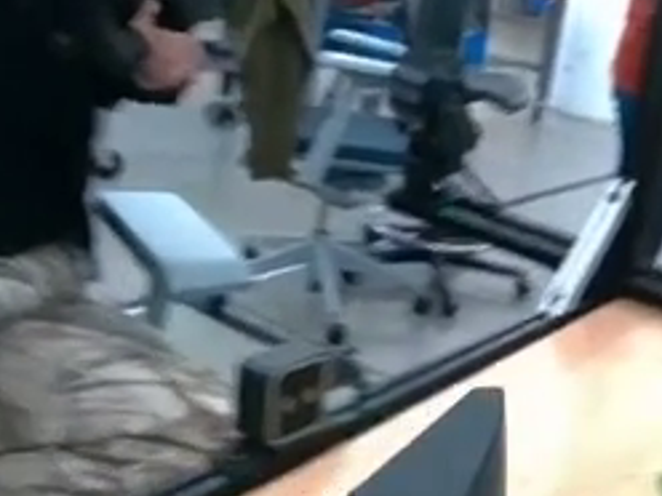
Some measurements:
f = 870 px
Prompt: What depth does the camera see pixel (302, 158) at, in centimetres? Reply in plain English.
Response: Along the camera's viewing axis, pixel (302, 158) is 254.7 centimetres out.

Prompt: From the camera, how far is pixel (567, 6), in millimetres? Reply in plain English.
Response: From where the picture was taken, pixel (567, 6) is about 4962 millimetres away.

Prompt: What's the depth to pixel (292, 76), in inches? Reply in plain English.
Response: Pixel (292, 76) sits 94.2 inches from the camera.

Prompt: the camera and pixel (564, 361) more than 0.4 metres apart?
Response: Yes

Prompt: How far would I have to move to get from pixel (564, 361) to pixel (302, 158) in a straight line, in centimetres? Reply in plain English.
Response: In the real scene, pixel (564, 361) and pixel (302, 158) are separated by 193.8 centimetres, point to point.

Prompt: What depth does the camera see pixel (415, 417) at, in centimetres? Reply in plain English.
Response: Along the camera's viewing axis, pixel (415, 417) is 55.2 centimetres out.

